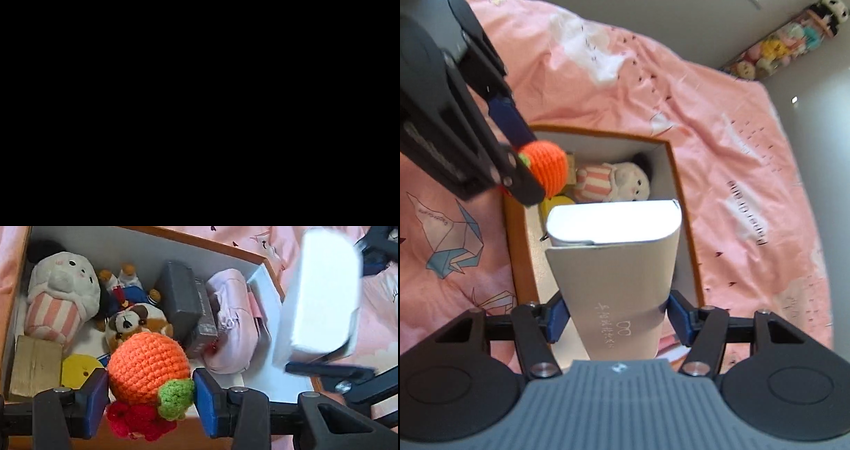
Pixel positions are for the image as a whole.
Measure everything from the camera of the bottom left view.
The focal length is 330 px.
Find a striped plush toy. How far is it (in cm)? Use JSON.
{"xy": [61, 298], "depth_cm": 31.5}
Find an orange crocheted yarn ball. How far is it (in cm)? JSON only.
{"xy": [148, 371], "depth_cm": 14.0}
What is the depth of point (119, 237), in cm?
36.1
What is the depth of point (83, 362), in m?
0.330
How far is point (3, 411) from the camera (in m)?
0.089
